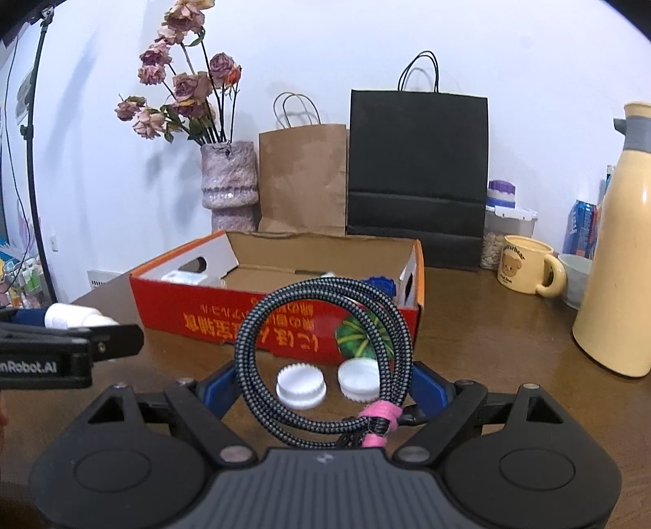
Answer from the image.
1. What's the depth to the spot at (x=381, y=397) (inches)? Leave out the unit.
4.9
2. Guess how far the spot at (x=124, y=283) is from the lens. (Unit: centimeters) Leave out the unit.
47.2
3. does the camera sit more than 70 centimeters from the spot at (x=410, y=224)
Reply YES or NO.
NO
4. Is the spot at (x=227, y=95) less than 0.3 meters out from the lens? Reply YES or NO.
NO
